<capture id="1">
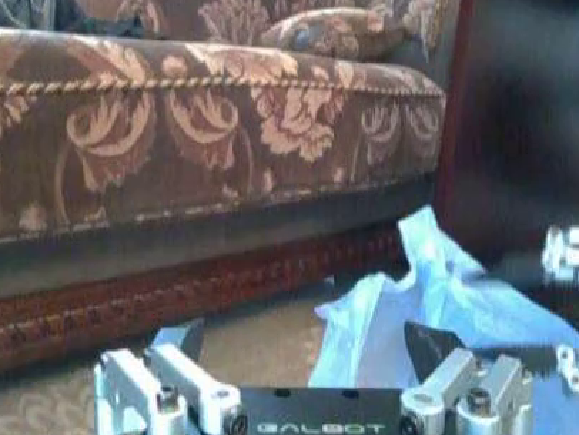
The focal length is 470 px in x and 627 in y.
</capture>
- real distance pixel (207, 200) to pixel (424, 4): 85.2 centimetres
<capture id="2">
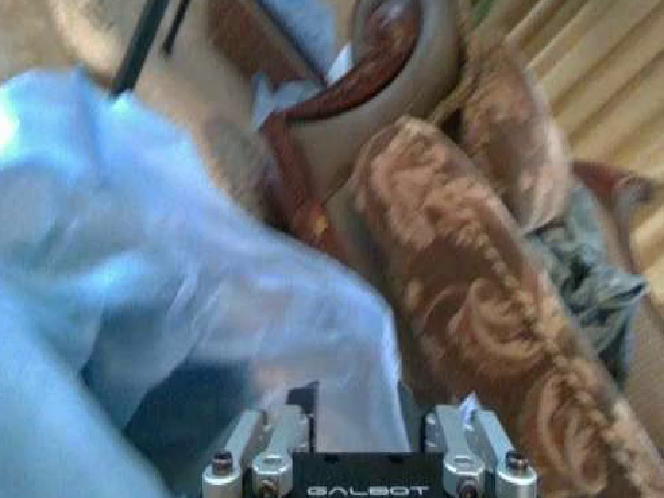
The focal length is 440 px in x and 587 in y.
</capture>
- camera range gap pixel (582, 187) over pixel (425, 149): 67.2 centimetres
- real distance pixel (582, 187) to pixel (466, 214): 98.2 centimetres
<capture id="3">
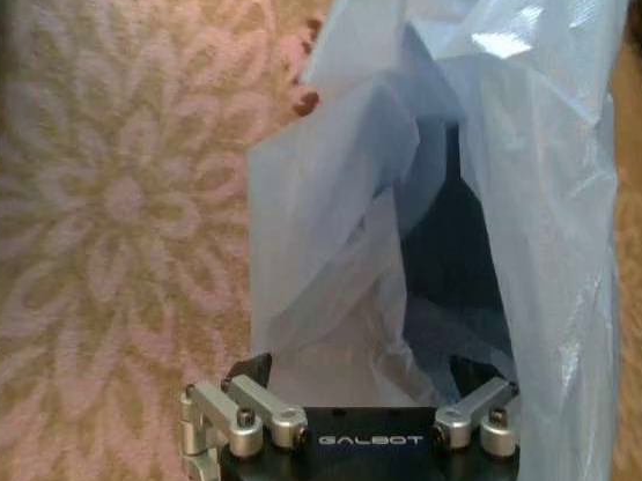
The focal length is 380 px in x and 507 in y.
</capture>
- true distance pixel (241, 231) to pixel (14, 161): 22.7 centimetres
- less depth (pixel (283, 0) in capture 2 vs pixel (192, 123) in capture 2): Pixel (192, 123) in capture 2
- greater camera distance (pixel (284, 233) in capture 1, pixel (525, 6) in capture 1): Pixel (284, 233) in capture 1
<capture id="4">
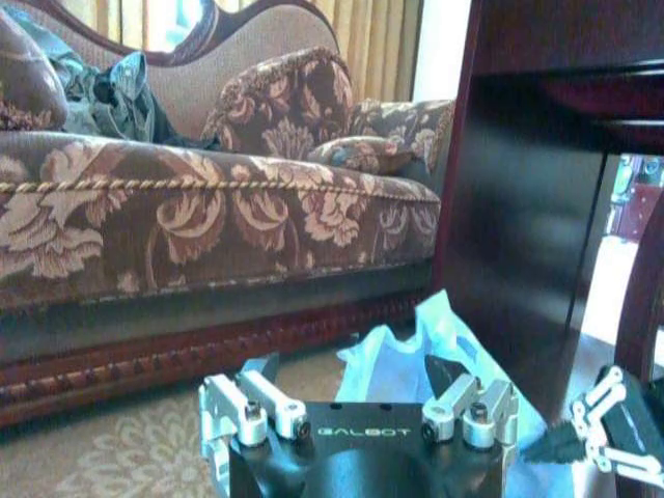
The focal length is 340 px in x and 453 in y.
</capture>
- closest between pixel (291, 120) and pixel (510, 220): Pixel (510, 220)
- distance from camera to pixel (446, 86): 263.8 centimetres
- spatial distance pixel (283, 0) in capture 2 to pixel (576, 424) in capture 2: 136.3 centimetres
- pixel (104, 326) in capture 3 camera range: 38.8 centimetres
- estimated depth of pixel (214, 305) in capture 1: 93.4 centimetres
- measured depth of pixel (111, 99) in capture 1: 69.1 centimetres
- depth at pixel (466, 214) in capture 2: 77.7 centimetres
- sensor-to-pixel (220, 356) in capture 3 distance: 41.8 centimetres
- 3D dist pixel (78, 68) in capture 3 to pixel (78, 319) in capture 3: 20.7 centimetres
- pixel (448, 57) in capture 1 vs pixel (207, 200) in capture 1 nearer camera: Pixel (207, 200) in capture 1
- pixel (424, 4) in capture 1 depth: 131.0 centimetres
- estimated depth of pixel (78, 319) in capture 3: 38.1 centimetres
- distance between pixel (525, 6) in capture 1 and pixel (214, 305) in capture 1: 69.5 centimetres
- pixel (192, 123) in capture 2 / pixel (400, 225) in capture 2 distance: 58.9 centimetres
